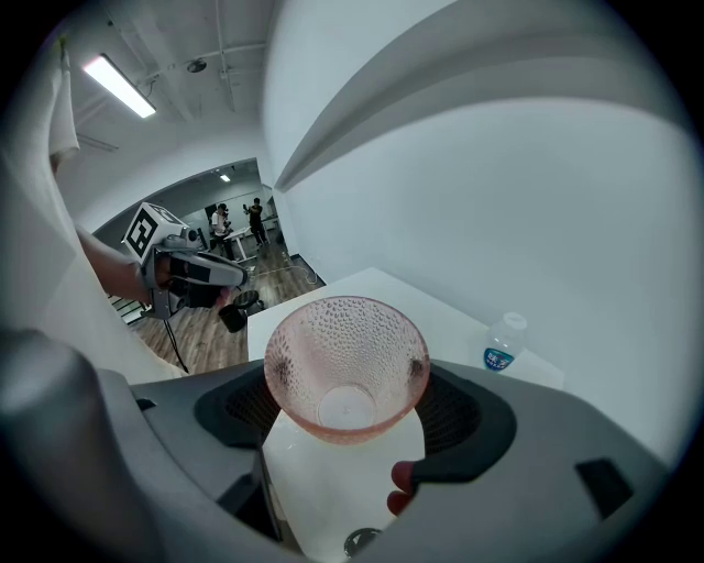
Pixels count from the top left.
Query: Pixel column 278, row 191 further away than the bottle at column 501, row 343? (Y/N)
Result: Y.
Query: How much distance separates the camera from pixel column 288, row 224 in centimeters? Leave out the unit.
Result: 316.6
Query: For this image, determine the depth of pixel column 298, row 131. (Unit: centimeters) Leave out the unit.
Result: 77.8
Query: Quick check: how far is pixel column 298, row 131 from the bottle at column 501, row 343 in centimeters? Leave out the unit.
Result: 126.4
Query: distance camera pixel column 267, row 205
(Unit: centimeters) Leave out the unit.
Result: 468.9
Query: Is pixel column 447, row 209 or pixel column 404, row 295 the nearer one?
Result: pixel column 447, row 209
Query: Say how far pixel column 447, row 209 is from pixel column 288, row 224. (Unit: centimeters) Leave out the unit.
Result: 326.7
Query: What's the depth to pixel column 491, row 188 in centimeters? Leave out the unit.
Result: 28.8
